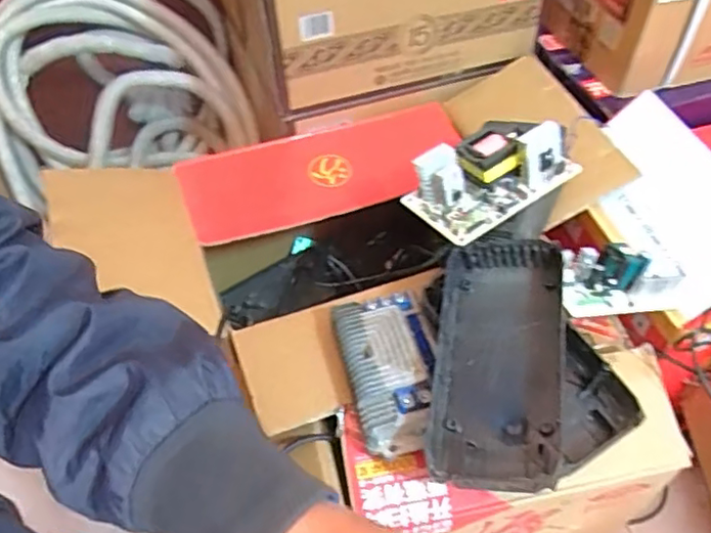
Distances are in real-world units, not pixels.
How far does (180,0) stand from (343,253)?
0.526 metres

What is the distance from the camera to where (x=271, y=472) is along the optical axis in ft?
0.964

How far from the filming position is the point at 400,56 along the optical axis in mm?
849

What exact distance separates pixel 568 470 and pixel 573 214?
347 millimetres

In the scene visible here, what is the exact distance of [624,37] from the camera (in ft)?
2.602

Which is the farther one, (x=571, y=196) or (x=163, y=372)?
(x=571, y=196)

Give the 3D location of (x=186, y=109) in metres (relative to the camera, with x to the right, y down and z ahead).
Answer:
(-0.302, -0.284, 1.219)

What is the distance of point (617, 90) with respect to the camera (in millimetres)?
851

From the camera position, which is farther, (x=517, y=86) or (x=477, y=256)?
(x=517, y=86)

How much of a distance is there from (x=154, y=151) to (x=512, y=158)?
78.7 cm

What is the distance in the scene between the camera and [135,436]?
0.967ft

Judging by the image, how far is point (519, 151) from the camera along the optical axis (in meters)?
0.653

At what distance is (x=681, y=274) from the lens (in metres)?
0.664

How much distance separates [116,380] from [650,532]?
0.844 m

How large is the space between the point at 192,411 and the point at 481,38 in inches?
28.54

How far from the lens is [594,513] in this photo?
2.057 ft

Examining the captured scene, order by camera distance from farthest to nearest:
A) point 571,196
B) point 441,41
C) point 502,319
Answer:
point 441,41, point 571,196, point 502,319

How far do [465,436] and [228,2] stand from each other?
28.80 inches

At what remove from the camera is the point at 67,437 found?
0.308 m

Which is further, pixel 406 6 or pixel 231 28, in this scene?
pixel 231 28

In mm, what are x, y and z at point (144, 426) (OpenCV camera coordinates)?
(-93, 72, 296)

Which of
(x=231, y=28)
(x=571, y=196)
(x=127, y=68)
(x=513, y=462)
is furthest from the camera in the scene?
(x=127, y=68)

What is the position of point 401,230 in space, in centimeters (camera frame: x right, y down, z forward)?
(6.8, -5.0, 90.3)
